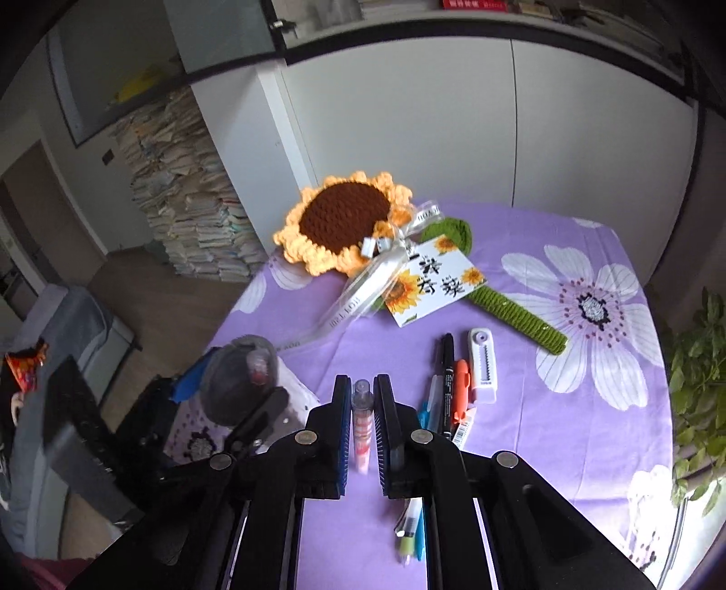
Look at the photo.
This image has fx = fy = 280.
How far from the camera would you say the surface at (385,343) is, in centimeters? 28.9 cm
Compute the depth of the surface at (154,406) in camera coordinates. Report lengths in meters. 0.160 m
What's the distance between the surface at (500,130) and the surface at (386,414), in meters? 0.628 m
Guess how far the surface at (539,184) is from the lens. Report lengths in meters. 0.509 m
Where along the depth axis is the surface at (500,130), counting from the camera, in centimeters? 45.3 cm
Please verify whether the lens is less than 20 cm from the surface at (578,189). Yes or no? no
